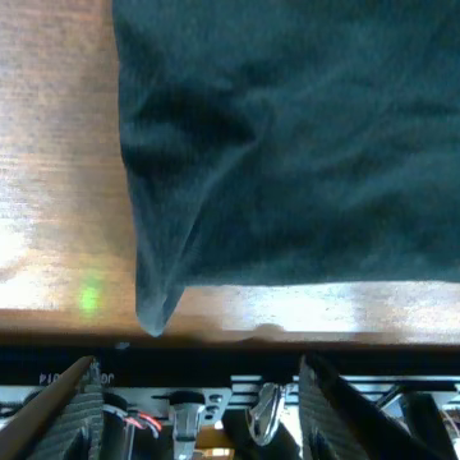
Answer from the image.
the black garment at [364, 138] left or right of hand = Right
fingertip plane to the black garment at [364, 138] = 8.5cm
